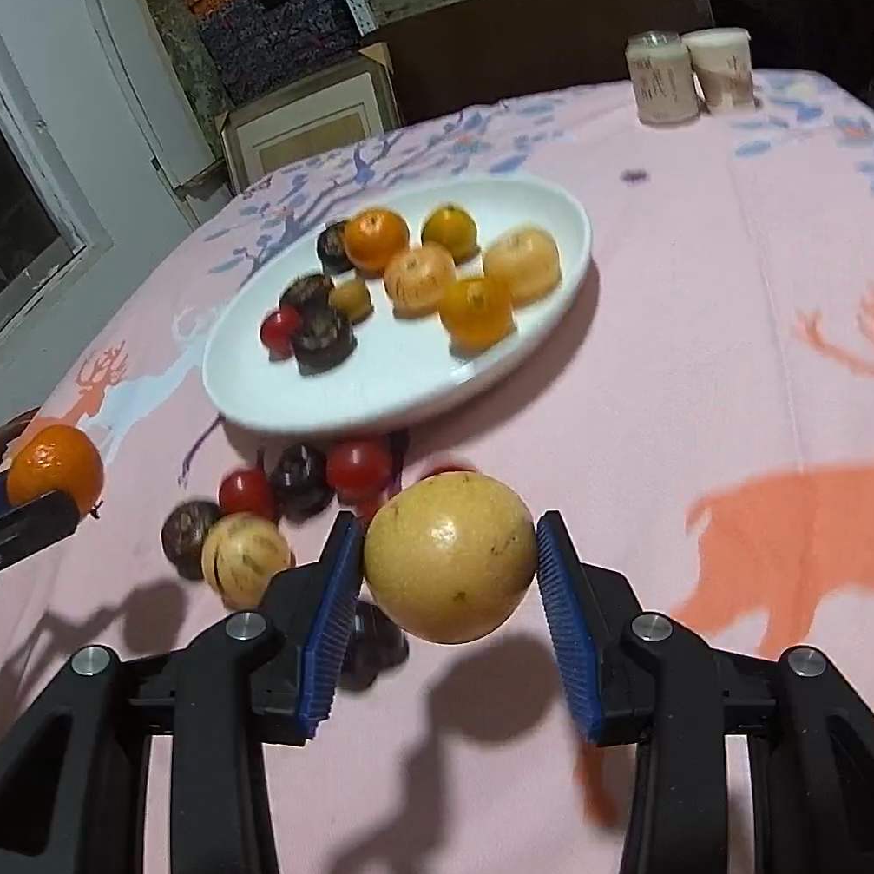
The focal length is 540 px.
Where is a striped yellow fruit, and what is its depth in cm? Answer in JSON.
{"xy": [245, 560], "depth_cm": 20.5}
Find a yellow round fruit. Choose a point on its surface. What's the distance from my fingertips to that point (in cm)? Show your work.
Where the fingertips would meet: at (456, 538), depth ≈ 12.9 cm
Yellow round fruit: at (450, 560), depth ≈ 10.8 cm
Ahead = object depth − fingertip depth = 10.8 − 12.9 = -2.1 cm
Right of the fingertips ≈ -0.1 cm
Down from the fingertips ≈ -0.1 cm
Distance = √(ahead² + right² + down²) = √((-2.1)² + (-0.1)² + (-0.1)²) = 2.1 cm
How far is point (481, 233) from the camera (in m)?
0.37
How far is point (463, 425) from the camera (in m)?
0.26
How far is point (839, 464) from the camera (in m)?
0.17
